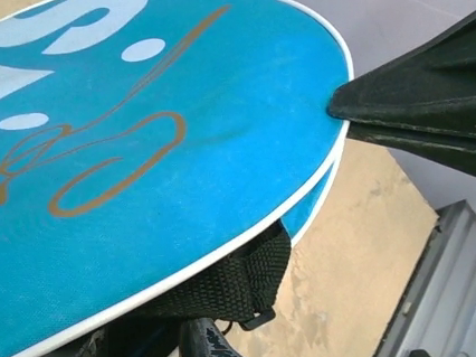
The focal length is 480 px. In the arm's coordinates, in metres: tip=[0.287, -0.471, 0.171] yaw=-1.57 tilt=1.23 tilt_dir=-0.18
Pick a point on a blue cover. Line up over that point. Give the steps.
Blue cover: at (94, 144)
Where the gripper would land: (154, 320)
Offset right in the image ≈ -0.020 m
Offset up in the image ≈ 0.060 m
Image right, in the arm's axes = (cos(yaw), sin(yaw)) = (cos(-1.57), sin(-1.57)) = (0.001, -1.000)
Image up, in the arm's axes = (-sin(yaw), cos(yaw)) = (1.000, 0.001)
Move = offset right × image right + offset up × image up = -0.020 × (0.001, -1.000) + 0.060 × (1.000, 0.001) = (0.060, 0.020) m
New position = tip + move = (0.287, -0.471) + (0.060, 0.020) = (0.347, -0.451) m
Length of the move = √(0.060² + 0.020²) = 0.063 m
Lined up already (within 0.02 m)? 0.063 ≥ 0.02, so no
